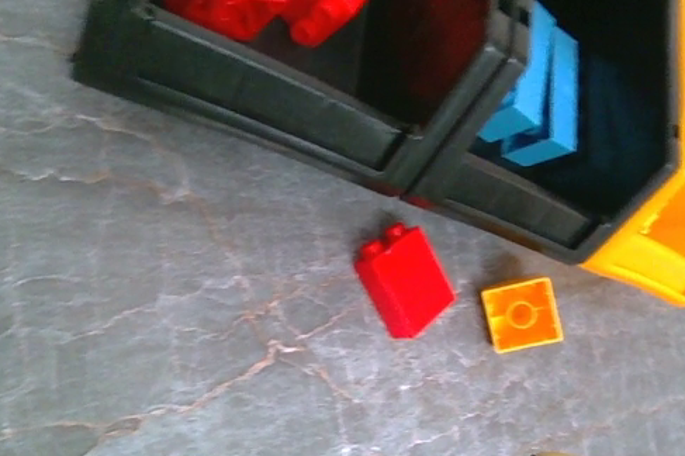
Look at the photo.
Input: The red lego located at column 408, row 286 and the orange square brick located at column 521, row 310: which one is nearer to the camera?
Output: the red lego
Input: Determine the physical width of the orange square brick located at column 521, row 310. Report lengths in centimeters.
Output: 3.3 centimeters
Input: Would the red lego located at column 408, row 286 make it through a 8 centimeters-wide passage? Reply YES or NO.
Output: YES
